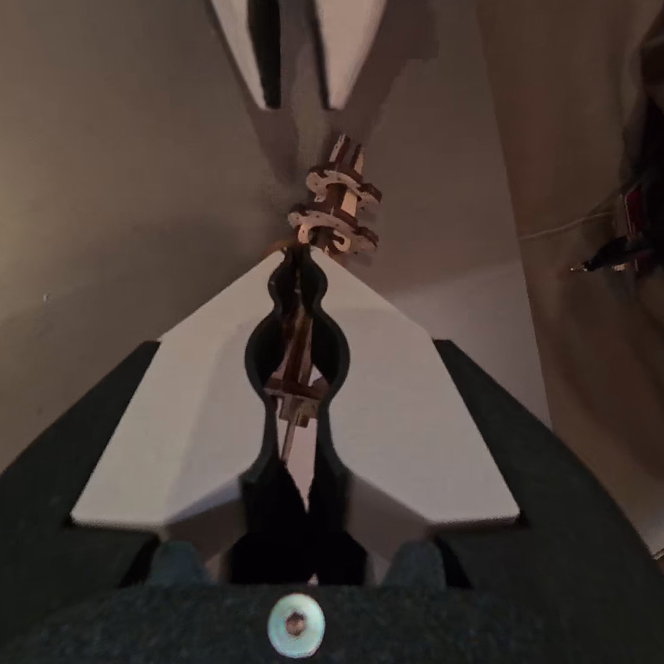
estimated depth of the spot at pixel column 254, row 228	179 millimeters
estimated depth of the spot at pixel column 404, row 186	204 millimeters
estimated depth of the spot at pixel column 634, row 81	316 millimeters
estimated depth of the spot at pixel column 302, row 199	186 millimeters
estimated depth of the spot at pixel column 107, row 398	81 millimeters
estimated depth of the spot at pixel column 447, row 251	214 millimeters
